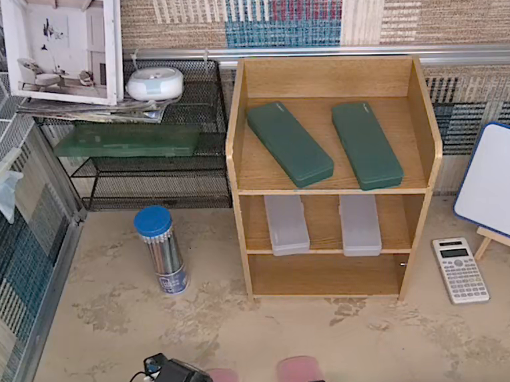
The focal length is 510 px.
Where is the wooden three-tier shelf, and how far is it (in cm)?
(323, 161), 81.6 cm
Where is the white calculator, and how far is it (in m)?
(460, 273), 1.076 m
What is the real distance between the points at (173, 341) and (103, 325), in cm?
15.2
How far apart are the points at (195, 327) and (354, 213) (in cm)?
39.3
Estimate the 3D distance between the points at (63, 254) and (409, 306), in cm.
81.2
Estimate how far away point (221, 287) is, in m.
1.083
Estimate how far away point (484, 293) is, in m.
1.047
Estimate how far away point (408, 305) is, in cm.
104.7
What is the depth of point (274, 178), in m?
0.822
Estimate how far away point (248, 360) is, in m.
0.974
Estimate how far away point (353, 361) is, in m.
0.970
